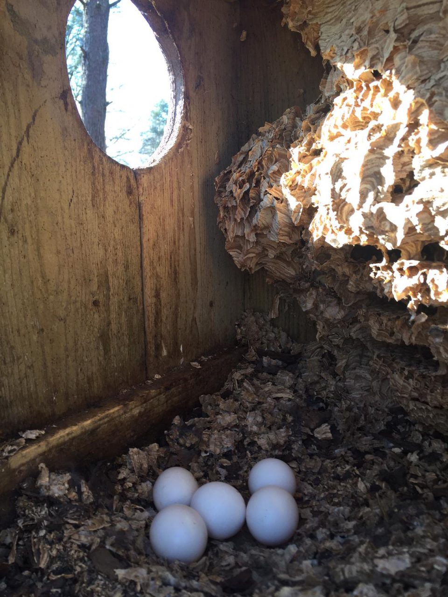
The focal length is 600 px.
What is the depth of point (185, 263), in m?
0.58
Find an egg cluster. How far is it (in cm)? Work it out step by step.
Pixel: (221, 510)
Edges: (151, 524), (292, 497)
Apparent size = √((292 - 151)² + (524 - 497)²) = 144 px
Physical size ≈ 10.1 cm
Depth = focal length × physical size / apparent size = 600 × 10.1 / 144 = 42.1 cm
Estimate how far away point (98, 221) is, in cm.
48.5
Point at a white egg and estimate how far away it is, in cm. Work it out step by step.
Pixel: (220, 509)
Edges: (206, 483), (234, 534)
Apparent size = √((234 - 206)² + (534 - 483)²) = 58 px
Physical size ≈ 4.1 cm
Depth = focal length × physical size / apparent size = 600 × 4.1 / 58 = 42.4 cm
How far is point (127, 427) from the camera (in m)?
0.50
